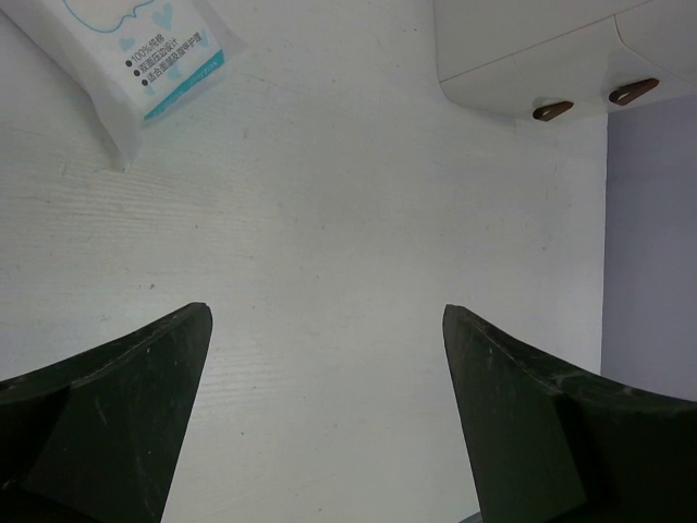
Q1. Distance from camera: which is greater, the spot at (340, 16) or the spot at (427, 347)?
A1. the spot at (427, 347)

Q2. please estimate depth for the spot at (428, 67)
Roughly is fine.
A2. 0.40 m

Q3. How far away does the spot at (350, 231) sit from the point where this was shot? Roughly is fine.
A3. 0.35 m

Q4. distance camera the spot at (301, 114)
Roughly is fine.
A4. 0.32 m

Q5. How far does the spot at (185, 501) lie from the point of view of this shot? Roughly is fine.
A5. 0.27 m

